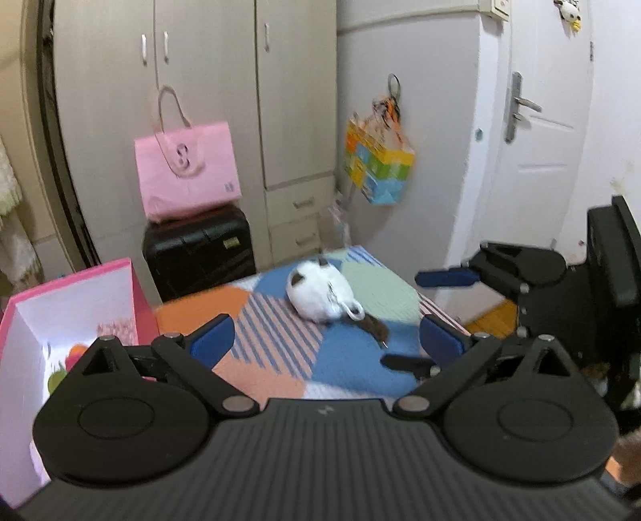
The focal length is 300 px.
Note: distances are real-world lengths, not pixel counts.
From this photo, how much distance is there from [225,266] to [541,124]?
1.18 metres

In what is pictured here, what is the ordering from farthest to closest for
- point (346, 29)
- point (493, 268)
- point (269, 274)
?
point (346, 29) > point (269, 274) > point (493, 268)

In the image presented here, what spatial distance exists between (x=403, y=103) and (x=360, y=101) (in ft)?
0.79

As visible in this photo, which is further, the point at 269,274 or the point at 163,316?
the point at 269,274

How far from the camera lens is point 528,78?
0.65m

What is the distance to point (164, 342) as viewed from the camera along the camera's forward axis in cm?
8.8

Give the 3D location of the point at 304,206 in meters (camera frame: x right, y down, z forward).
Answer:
(-0.085, -0.179, 1.298)

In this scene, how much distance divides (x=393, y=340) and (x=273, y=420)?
328 millimetres

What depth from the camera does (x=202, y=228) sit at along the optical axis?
853 millimetres

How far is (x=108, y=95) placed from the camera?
0.65 meters

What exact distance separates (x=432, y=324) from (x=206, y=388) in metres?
0.10

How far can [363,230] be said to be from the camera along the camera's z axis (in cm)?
127.3

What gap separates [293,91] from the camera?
1.01m

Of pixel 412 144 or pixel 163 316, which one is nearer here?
pixel 163 316

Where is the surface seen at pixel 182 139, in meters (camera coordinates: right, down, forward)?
(-0.433, -0.331, 0.804)

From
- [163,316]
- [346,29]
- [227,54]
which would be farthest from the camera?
[346,29]

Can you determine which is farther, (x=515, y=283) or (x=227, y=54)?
(x=227, y=54)

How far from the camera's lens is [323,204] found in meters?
1.35

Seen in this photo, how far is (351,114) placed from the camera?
110.5 centimetres

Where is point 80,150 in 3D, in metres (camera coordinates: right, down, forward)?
(-0.764, -0.303, 0.667)

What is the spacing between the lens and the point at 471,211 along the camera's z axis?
81.7cm

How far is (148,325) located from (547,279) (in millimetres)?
380

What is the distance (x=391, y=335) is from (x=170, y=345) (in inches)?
12.42
